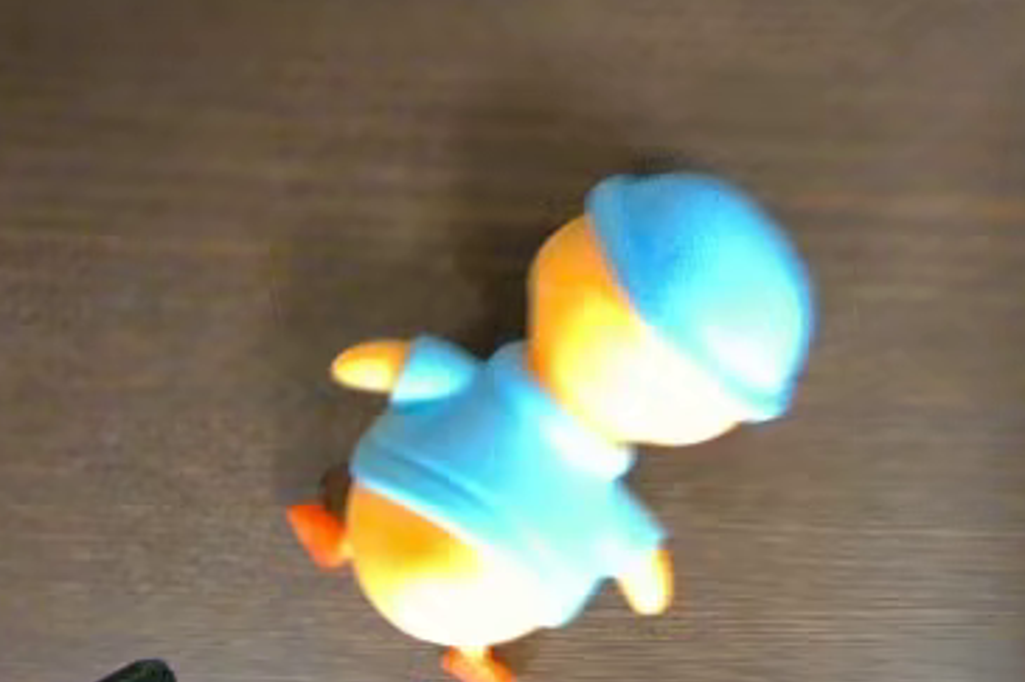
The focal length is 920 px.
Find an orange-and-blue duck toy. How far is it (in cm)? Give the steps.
Location: (495, 523)
Endpoints: (358, 576), (808, 280)
Apparent size = √((808 - 358)² + (576 - 280)²) = 539 px
True size ≈ 9.8 cm
Depth = focal length · true size / apparent size = 920 · 9.8 / 539 = 16.7 cm
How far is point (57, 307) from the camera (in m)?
0.214
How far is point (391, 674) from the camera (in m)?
0.214
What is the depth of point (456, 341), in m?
0.211
